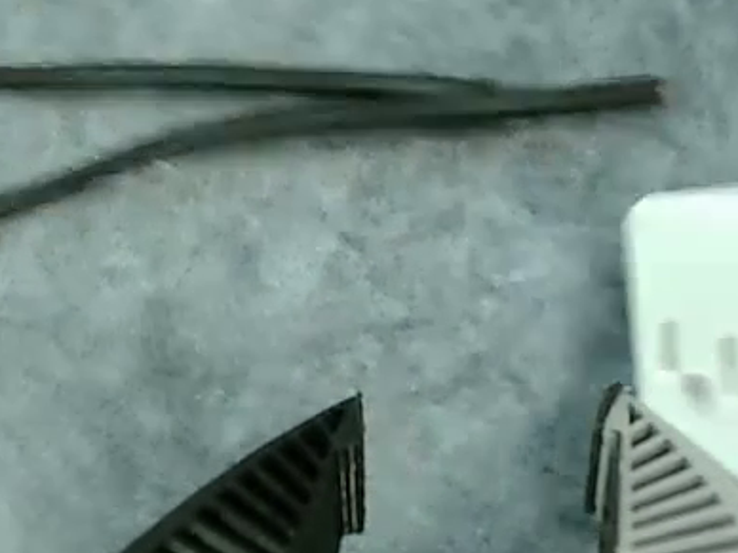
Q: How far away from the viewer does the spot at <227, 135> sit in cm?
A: 15.2
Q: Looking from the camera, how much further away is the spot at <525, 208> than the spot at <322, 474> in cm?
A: 2.1
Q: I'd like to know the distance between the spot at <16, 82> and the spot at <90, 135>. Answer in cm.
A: 1.8
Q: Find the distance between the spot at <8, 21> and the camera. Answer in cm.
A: 17.0
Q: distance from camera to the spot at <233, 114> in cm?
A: 15.1
